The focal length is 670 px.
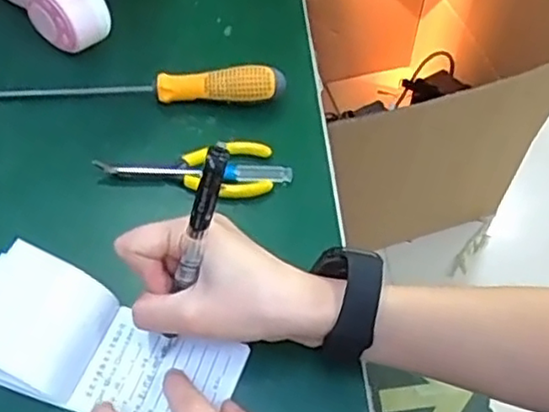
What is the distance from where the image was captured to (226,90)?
50.8 cm

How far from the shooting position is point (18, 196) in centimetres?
48.1

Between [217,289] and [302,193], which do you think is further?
[302,193]

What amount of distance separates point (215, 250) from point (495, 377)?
7.37 inches

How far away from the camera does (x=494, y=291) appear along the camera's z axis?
0.402 metres

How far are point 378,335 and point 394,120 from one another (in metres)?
0.517

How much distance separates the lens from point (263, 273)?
0.378m

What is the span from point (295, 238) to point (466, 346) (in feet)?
0.453

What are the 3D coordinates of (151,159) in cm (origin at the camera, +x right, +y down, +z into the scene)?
(-8.9, -3.4, 50.4)

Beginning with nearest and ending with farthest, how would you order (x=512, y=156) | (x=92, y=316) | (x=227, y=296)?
(x=227, y=296) → (x=92, y=316) → (x=512, y=156)

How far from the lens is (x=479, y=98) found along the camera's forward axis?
0.872m

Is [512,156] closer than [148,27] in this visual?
No

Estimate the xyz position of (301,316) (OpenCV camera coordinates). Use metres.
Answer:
(0.016, 0.062, 0.372)

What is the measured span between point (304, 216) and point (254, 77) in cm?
11.3

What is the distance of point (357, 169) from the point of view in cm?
94.6

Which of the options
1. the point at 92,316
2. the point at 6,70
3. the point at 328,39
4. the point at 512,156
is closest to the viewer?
the point at 92,316

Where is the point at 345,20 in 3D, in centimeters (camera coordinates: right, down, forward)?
(14.4, -36.9, 132.0)

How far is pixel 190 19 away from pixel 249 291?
30.3 centimetres

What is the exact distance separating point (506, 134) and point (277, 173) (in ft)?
2.038

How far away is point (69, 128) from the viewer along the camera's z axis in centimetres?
51.1

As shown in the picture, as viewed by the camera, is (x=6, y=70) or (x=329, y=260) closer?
(x=329, y=260)

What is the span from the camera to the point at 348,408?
392 millimetres

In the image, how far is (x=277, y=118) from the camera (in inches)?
20.11
